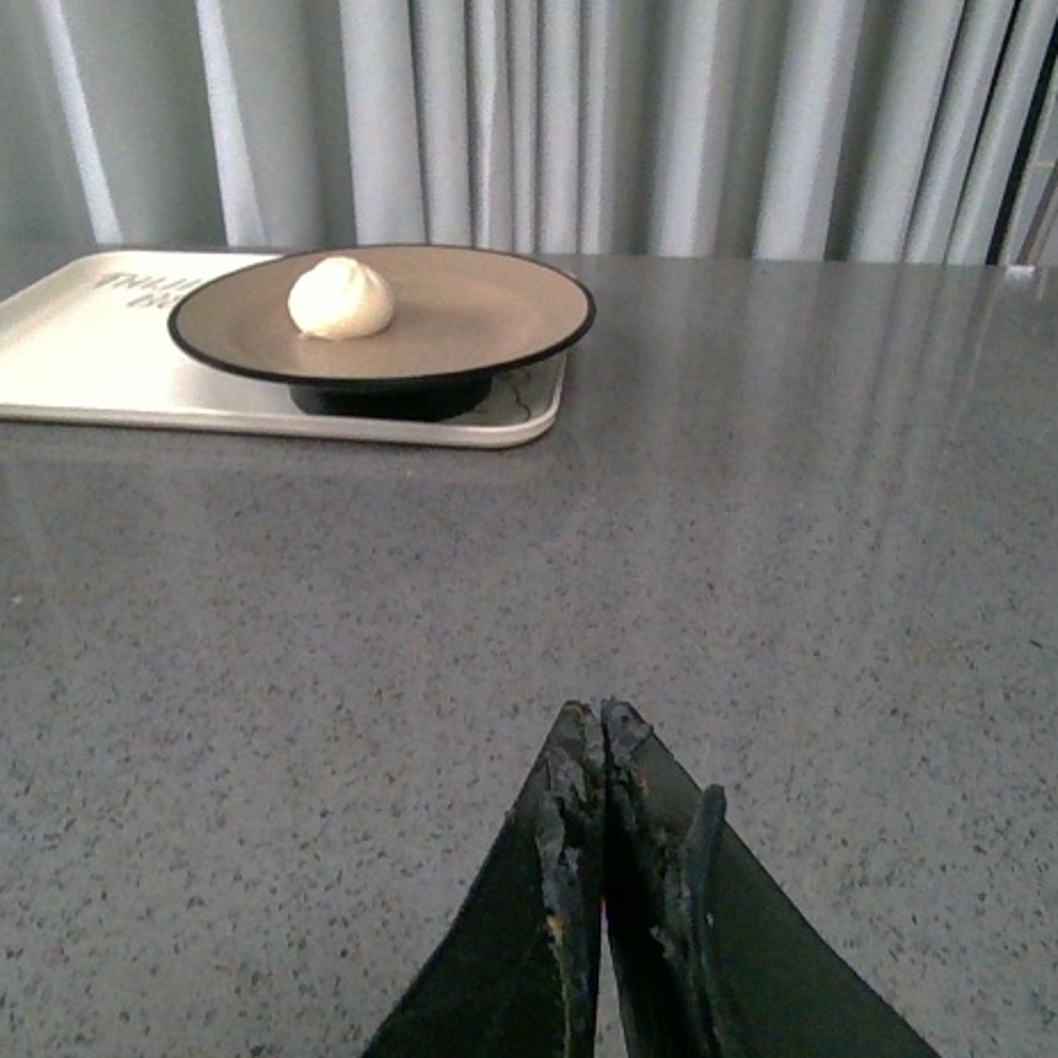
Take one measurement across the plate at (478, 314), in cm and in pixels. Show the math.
Physical size ≈ 21.7 cm
Edges: (170, 318), (592, 318)
Size in the image = 592 − 170 = 422 px
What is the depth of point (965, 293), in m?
0.665
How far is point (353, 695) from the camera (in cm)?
30.4
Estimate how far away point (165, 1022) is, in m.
0.210
